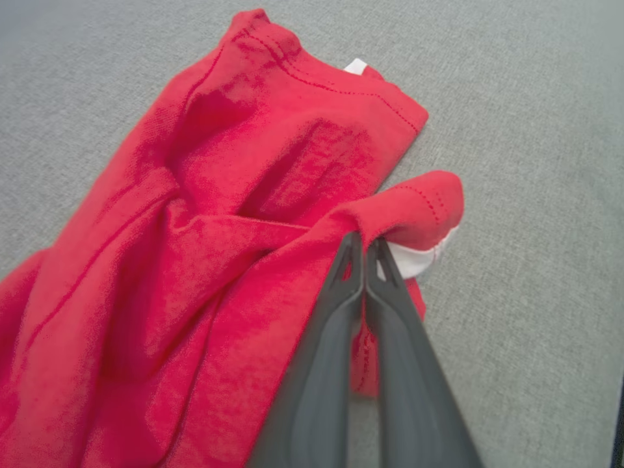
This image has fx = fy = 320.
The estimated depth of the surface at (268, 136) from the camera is 0.127 m.
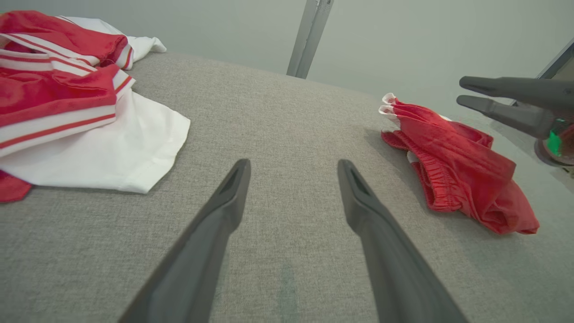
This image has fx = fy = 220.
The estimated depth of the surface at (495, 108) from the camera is 0.188 m.
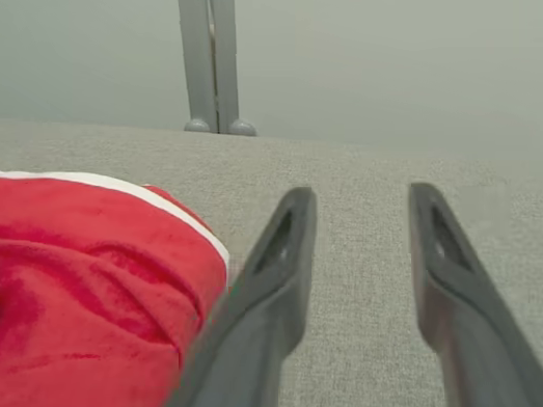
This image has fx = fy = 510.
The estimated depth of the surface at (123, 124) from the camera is 0.822 m.
